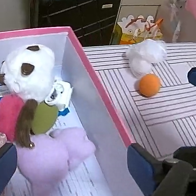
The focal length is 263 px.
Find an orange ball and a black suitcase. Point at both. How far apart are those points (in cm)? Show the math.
Orange ball: at (149, 85), depth: about 44.5 cm
Black suitcase: at (76, 10), depth: about 98.1 cm
Difference in the image plane: about 31.2 cm
Depth difference = 98.1 - 44.5 = 53.6 cm
Distance = sqrt(difference in the image plane^2 + depth difference^2) = sqrt(31.2^2 + 53.6^2) = 62.0 cm
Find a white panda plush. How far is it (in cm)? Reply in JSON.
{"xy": [31, 70], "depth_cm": 32.8}
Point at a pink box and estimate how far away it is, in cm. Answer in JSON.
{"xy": [98, 141], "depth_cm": 34.6}
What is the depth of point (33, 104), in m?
0.34
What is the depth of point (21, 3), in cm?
113.6
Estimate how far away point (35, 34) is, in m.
0.38
